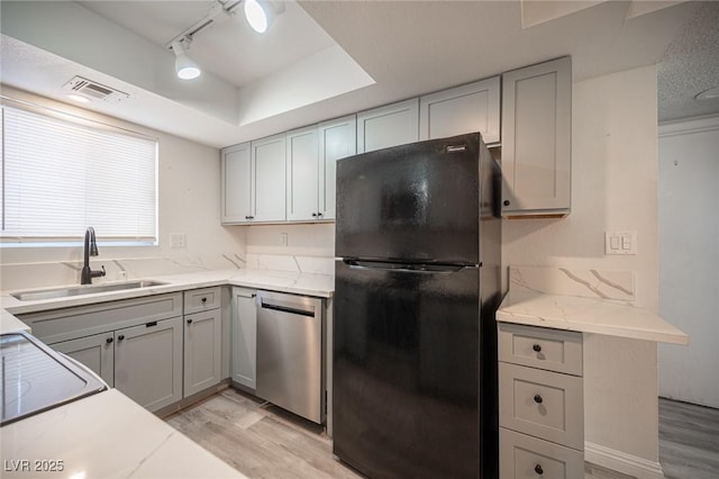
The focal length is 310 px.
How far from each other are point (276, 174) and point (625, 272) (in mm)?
2487

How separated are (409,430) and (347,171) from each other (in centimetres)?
129

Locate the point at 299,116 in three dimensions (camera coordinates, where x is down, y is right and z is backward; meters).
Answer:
(-0.91, -0.44, -2.25)

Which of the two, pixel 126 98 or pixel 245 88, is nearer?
pixel 126 98

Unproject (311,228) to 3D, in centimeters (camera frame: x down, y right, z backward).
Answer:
(-10, -43, -277)

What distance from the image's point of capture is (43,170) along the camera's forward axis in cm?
203

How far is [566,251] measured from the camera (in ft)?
5.90

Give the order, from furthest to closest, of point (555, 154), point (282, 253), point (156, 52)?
1. point (282, 253)
2. point (156, 52)
3. point (555, 154)

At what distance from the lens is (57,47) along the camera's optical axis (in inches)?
60.6

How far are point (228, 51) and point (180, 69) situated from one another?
412mm

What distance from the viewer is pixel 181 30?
184cm

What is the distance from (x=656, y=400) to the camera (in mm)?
1617

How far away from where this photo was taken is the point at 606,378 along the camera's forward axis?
1721mm

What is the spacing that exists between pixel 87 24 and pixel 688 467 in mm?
4047

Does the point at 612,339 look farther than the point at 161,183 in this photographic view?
No

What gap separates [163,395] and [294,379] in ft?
2.91

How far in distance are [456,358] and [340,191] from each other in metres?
0.99

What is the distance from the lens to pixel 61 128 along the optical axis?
210 centimetres

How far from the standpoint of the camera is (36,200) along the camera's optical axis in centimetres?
200

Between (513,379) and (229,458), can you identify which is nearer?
(513,379)

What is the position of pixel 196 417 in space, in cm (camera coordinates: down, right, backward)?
(122, -112, -209)

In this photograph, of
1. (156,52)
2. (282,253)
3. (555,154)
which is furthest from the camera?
(282,253)

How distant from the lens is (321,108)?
210cm
